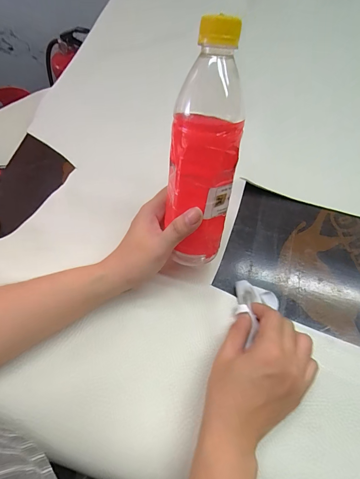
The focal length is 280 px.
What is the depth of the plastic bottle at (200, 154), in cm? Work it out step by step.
Edges: (223, 13), (186, 265)
Physical size ≈ 23.3 cm
Size in the image = √((223 − 186)² + (265 − 13)²) = 255 px
Depth = focal length × physical size ÷ size in the image = 280 × 23.3 ÷ 255 = 25.6 cm
